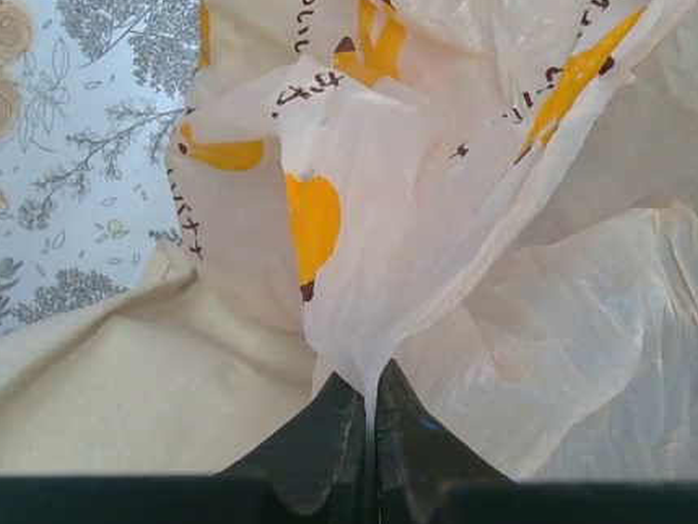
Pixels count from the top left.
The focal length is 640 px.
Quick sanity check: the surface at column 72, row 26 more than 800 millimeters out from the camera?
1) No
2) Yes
1)
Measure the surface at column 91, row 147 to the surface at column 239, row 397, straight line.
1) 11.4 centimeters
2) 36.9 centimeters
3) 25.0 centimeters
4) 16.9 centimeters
4)
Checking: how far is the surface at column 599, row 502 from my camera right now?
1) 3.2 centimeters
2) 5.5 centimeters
1)
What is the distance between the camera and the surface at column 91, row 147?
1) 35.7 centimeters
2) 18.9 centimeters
1)
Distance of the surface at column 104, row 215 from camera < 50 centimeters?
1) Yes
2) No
1)
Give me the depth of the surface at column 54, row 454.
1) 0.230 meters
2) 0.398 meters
1)
